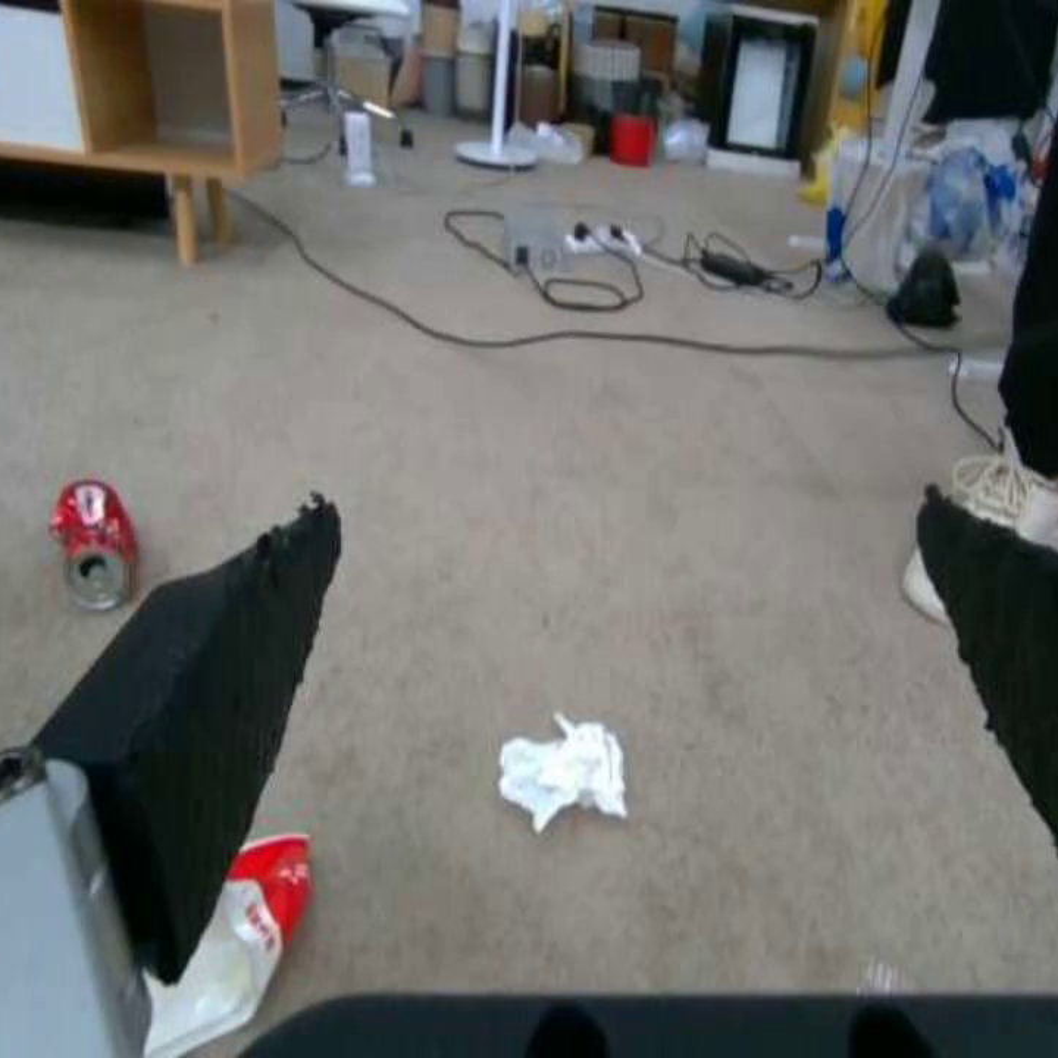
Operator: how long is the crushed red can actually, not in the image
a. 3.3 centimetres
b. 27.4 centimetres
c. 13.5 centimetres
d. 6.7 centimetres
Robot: c.
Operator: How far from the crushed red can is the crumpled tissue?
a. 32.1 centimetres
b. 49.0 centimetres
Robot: b.
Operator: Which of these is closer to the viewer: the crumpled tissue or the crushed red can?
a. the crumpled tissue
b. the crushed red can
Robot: a.
